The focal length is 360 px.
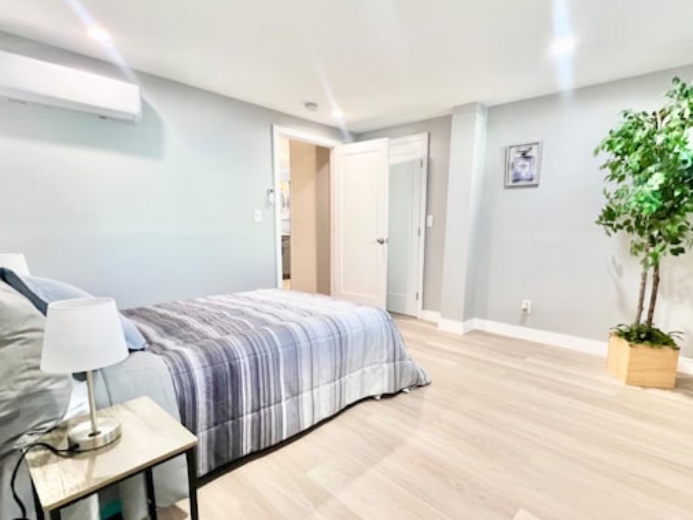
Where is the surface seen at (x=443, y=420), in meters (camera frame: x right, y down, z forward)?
(0.58, 0.94, 1.99)

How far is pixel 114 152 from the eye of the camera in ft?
9.81

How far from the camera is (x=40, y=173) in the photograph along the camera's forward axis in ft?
8.85

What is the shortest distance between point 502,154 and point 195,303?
3.08m

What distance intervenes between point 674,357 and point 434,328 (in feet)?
6.75

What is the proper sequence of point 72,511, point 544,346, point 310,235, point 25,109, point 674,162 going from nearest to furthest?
1. point 72,511
2. point 674,162
3. point 25,109
4. point 544,346
5. point 310,235

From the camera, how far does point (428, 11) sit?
2.04 meters

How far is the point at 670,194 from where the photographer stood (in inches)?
85.8

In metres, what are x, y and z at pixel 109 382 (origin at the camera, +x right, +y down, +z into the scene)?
(-0.85, 0.45, 1.36)

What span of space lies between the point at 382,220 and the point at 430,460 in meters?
2.79

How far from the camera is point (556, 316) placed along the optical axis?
317 cm

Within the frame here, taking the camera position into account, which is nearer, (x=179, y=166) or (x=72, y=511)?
(x=72, y=511)

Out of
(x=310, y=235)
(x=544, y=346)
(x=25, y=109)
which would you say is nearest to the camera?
(x=25, y=109)

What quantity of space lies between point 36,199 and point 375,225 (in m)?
2.85

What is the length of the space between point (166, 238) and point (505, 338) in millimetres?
3316

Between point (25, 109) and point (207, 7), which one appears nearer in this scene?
point (207, 7)

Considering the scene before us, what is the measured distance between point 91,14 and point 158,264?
1735 millimetres

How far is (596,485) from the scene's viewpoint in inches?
56.4

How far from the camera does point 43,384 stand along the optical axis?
1.10m

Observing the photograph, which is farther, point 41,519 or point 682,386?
point 682,386

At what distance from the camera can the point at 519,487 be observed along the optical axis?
56.7 inches

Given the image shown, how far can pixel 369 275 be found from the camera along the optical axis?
13.8ft

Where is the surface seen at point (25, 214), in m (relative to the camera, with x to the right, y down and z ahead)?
(-2.14, -0.29, 2.64)
